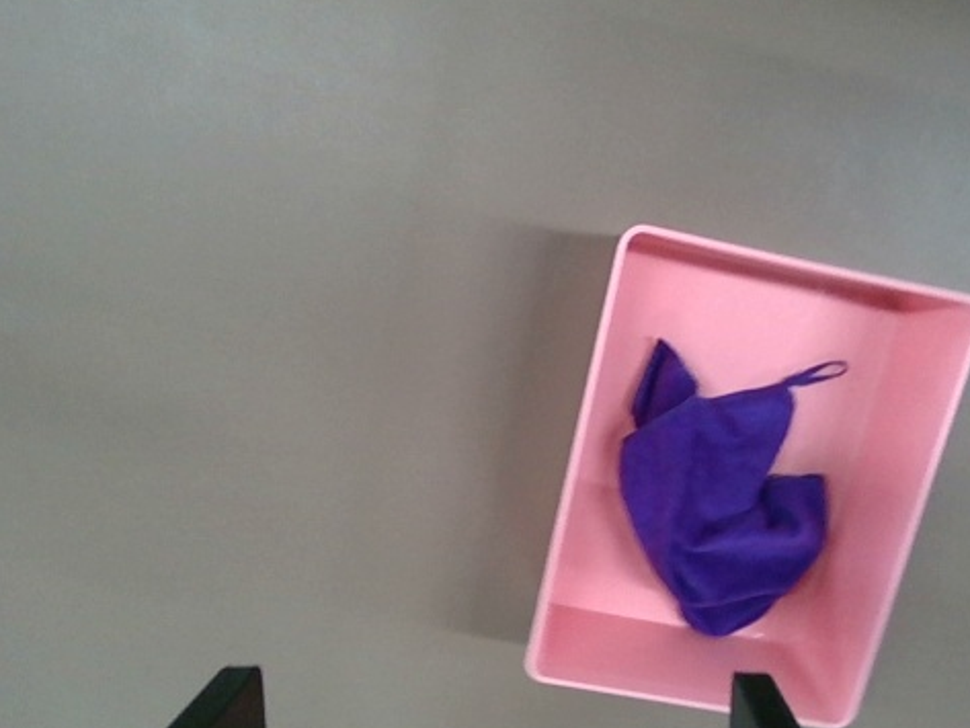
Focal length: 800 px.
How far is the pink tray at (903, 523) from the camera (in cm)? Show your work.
Physical size ≈ 25.2 cm
Edges: (573, 448), (917, 525)
Apparent size = sqrt((917 - 573)^2 + (525 - 448)^2) = 353 px
Distance = focal length * physical size / apparent size = 800 * 25.2 / 353 = 57.1 cm
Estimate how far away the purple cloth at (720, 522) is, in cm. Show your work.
Physical size ≈ 19.8 cm
Edges: (708, 636), (734, 391)
Apparent size = sqrt((734 - 708)^2 + (636 - 391)^2) = 246 px
Distance = focal length * physical size / apparent size = 800 * 19.8 / 246 = 64.4 cm
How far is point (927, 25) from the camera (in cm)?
55.3
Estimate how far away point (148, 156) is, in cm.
56.1
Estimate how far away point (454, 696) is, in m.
0.669
